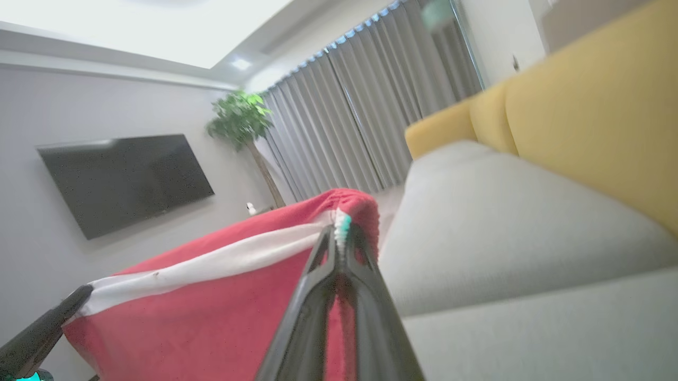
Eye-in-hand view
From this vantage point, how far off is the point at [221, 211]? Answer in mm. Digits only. 2911
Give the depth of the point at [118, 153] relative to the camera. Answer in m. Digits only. 2.081
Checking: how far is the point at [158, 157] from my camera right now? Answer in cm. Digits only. 237.9
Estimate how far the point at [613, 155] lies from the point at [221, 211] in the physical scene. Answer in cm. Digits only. 304.9
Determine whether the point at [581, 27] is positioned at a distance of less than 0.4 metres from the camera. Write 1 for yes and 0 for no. 0
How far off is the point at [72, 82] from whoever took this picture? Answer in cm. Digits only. 201.6
